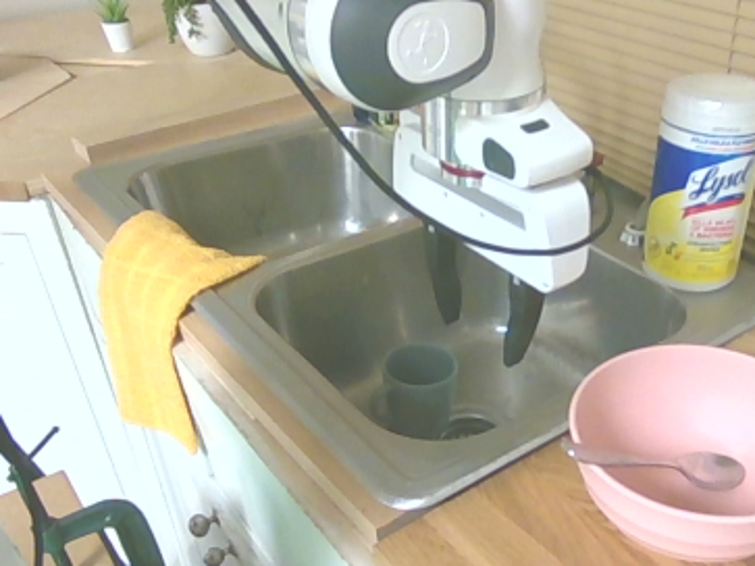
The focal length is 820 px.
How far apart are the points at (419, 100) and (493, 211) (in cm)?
12.1
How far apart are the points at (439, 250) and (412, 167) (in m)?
0.07
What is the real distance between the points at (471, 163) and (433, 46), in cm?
10.2
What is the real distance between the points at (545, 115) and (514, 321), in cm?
15.7
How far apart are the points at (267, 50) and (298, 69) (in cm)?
3.2
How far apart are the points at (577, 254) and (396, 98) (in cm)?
16.8
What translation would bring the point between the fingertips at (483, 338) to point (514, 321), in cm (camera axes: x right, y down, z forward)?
2.4, -1.0, -6.8
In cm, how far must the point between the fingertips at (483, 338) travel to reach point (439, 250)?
8.3
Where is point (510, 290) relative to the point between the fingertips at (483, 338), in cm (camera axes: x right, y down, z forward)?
2.1, -3.3, -7.9
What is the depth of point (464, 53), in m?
0.48
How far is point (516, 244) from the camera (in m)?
0.58
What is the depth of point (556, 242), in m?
0.55
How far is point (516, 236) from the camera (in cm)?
57.8
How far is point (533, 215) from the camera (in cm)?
54.3
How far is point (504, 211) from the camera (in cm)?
58.3
